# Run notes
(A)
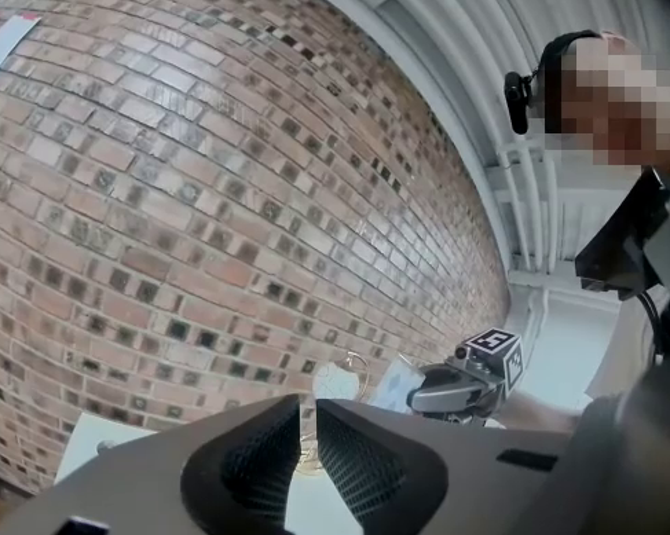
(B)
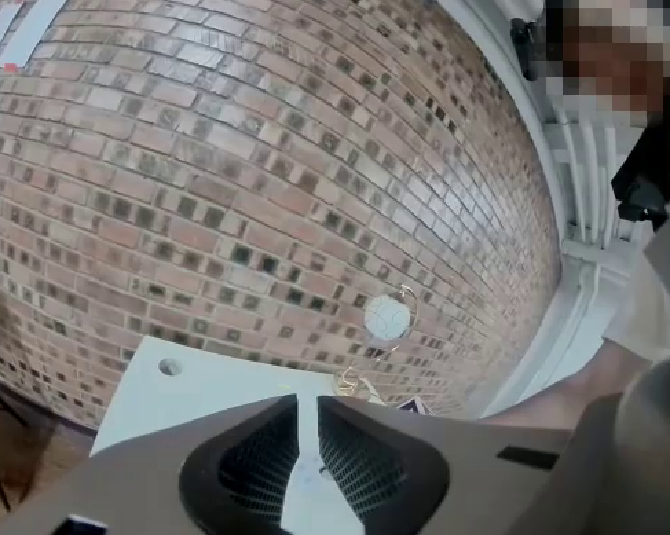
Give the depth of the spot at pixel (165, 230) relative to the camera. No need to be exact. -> 0.41m
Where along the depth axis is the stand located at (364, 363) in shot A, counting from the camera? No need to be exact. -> 0.79m
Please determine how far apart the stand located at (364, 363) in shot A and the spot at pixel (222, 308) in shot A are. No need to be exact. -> 0.59m
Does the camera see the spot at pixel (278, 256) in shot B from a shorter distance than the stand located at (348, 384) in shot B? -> yep
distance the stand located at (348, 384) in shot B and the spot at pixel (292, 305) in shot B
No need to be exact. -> 0.35m
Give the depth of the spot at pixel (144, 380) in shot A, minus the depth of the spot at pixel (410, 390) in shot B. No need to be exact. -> -0.72m
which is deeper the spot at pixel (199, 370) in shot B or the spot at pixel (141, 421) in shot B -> the spot at pixel (199, 370) in shot B
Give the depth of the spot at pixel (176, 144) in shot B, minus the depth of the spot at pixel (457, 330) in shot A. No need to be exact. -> -0.99m
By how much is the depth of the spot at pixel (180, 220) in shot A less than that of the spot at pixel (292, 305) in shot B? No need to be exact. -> 0.21m
